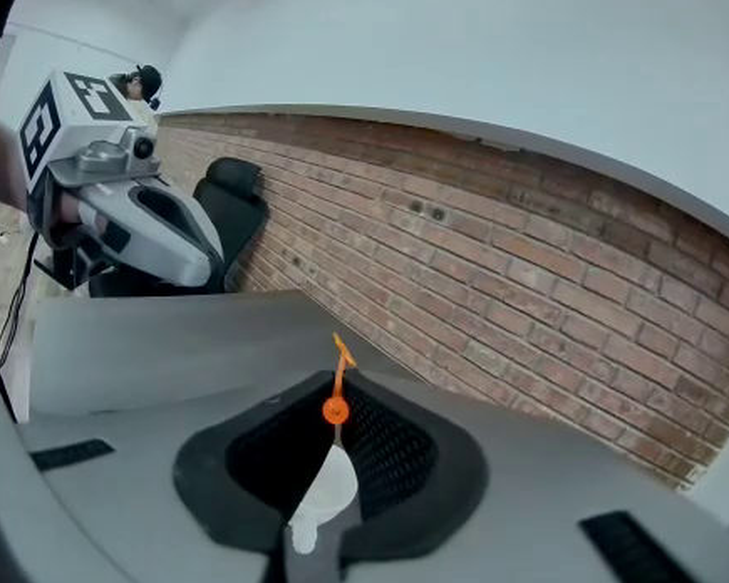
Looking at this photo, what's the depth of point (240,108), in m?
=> About 1.026 m
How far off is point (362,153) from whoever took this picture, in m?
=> About 0.774 m
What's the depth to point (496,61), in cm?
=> About 40.4 cm
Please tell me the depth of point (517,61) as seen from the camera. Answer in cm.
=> About 38.1 cm
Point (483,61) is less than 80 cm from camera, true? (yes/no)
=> Yes
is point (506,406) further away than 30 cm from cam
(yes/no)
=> Yes
